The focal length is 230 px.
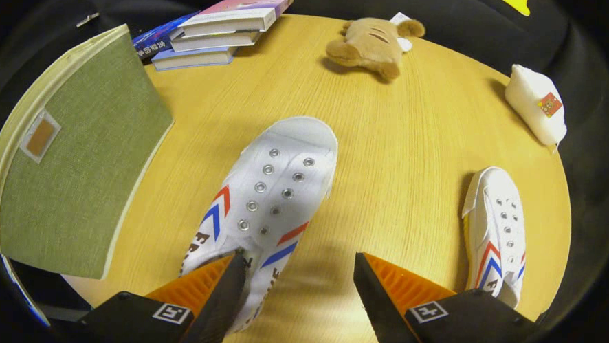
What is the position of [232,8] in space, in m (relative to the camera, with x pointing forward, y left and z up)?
(0.294, 0.132, 0.344)

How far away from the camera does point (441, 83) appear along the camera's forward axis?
32.3 centimetres

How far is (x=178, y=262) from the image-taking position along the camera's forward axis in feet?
0.591

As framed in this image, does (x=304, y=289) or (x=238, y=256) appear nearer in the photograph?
(x=238, y=256)

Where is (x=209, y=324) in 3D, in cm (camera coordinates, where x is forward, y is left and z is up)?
(6.7, 4.0, -7.4)

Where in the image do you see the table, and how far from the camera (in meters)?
(394, 141), 0.253 meters

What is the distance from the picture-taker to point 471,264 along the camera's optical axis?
161mm

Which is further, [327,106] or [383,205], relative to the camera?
[327,106]

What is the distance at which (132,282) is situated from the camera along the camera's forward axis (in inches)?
6.36

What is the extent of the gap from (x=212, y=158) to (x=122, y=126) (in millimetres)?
117

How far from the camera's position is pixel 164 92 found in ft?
1.022

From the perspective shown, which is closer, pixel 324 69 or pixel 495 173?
pixel 495 173

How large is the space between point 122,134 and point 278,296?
24.7 centimetres

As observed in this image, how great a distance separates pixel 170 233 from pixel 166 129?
0.535ft

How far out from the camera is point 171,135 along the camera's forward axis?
10.31 inches

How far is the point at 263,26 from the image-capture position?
0.273 metres

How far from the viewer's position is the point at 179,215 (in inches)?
8.12

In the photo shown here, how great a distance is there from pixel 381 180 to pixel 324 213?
7.3 cm
